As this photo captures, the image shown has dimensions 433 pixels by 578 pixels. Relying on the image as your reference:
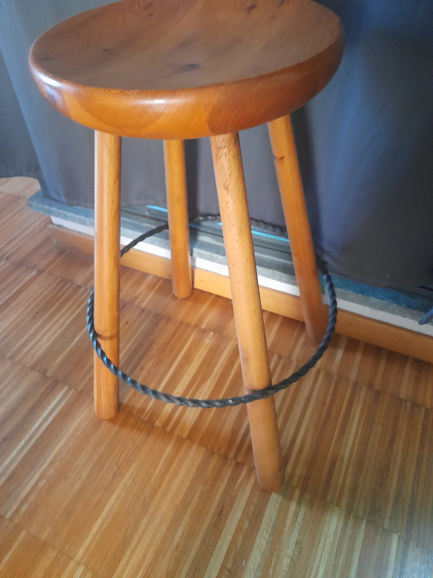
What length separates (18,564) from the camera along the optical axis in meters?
0.56

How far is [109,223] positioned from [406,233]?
44 cm

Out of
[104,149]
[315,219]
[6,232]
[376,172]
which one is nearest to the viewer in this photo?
[104,149]

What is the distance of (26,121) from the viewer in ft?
2.67

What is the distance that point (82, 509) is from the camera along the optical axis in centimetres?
60

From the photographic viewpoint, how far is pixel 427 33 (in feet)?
1.48

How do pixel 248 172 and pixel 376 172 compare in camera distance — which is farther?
pixel 248 172

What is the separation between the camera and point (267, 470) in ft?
1.90

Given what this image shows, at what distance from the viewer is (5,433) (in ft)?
2.27

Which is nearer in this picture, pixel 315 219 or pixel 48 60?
pixel 48 60

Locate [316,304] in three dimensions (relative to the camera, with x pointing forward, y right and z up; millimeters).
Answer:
(699, 175, -28)

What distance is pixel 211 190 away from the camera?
2.46 ft

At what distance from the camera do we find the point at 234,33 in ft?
1.34

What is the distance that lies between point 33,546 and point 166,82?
0.63 metres

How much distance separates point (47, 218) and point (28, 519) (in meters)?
0.79

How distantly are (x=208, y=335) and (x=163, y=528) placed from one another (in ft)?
1.15

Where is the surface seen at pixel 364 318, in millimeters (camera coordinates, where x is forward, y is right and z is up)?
(744, 276, -56)

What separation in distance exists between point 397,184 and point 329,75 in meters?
0.27

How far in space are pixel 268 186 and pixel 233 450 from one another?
0.45m

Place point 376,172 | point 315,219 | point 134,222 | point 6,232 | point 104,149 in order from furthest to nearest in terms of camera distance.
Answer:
point 6,232, point 134,222, point 315,219, point 376,172, point 104,149

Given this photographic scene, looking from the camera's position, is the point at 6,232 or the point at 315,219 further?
the point at 6,232

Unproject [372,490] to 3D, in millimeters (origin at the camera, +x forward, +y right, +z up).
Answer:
(602, 235, -304)

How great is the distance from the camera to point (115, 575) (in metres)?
0.54
